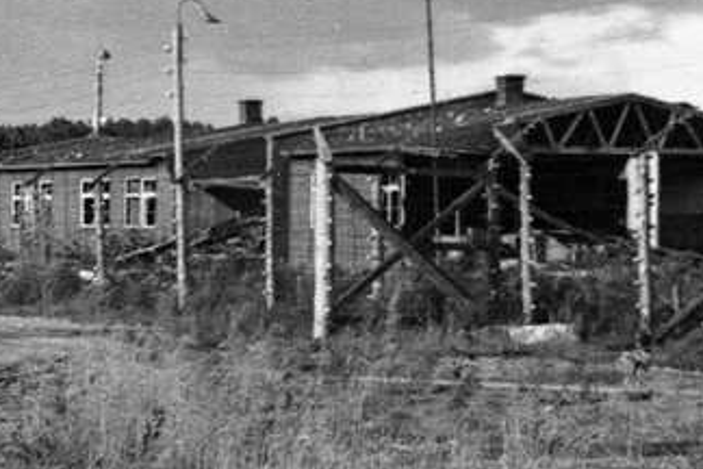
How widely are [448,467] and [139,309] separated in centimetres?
1945

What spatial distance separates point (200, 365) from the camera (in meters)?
15.9

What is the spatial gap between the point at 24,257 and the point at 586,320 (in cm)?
1858

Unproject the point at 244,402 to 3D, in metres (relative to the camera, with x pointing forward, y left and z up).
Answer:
(13.19, 0.85, -1.34)

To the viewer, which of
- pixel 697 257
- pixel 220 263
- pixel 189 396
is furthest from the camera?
pixel 220 263

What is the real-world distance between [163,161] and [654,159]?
26473 millimetres

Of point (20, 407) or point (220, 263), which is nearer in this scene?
point (20, 407)

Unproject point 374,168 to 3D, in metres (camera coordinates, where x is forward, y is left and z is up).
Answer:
(23.31, -0.33, 0.95)

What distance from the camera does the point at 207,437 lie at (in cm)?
1155

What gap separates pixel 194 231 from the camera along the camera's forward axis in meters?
45.0

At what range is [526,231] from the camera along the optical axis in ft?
68.9

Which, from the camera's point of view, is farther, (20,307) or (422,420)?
(20,307)

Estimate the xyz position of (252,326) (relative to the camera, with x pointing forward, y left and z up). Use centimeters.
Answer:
(2190, 130, -122)

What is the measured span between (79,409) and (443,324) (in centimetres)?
988

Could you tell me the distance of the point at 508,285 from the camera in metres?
24.5

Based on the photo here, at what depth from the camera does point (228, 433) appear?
1157 cm

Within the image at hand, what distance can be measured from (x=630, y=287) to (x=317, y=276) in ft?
16.6

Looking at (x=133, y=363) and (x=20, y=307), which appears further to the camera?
(x=20, y=307)

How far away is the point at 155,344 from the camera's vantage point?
19.2 m

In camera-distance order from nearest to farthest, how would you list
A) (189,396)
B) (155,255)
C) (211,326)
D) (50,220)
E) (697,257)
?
(189,396), (211,326), (697,257), (155,255), (50,220)

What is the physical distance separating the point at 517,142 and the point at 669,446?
1140 cm

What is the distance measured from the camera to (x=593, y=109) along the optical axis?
3622 centimetres

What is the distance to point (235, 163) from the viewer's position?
151 feet
